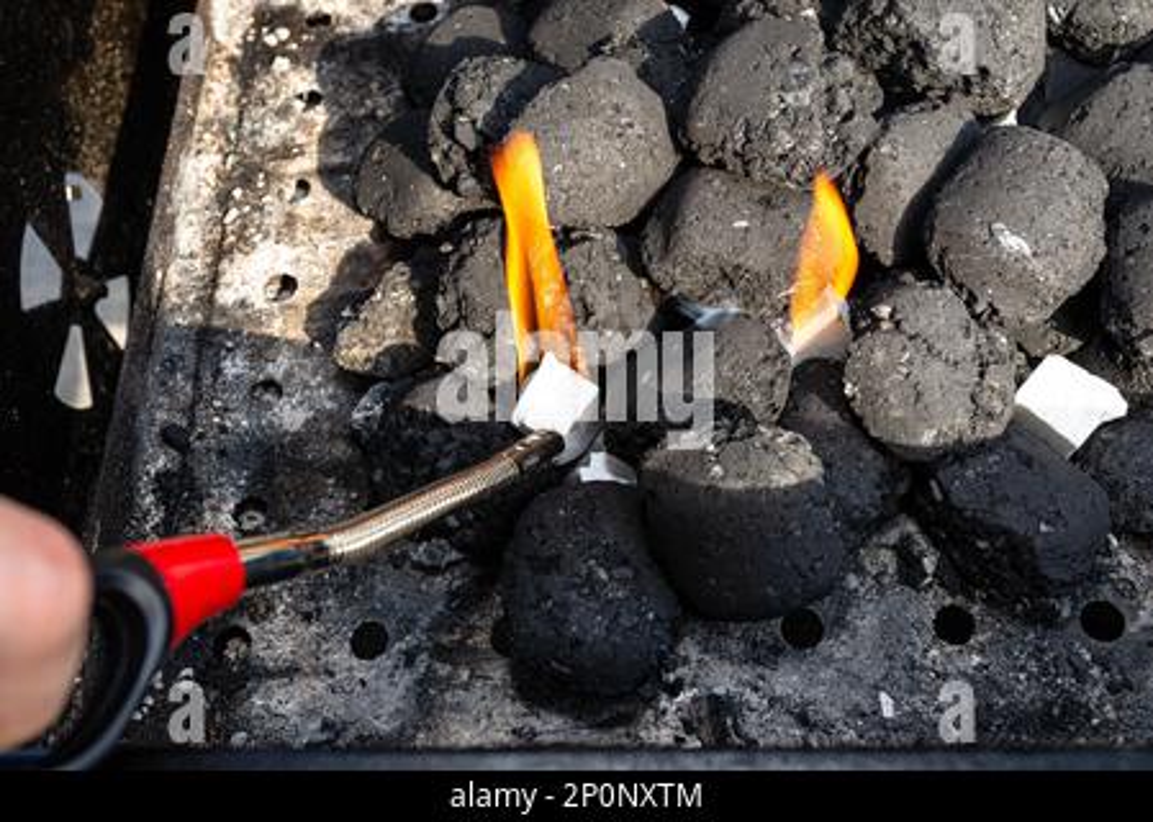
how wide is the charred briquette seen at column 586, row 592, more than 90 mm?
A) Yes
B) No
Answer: B)
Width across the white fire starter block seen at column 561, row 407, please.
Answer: 23 mm
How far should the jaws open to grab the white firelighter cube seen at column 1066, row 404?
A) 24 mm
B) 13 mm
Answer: A)
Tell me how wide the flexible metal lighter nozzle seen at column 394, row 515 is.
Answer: 9 mm
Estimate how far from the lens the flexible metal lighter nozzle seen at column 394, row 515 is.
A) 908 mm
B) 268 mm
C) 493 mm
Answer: C)
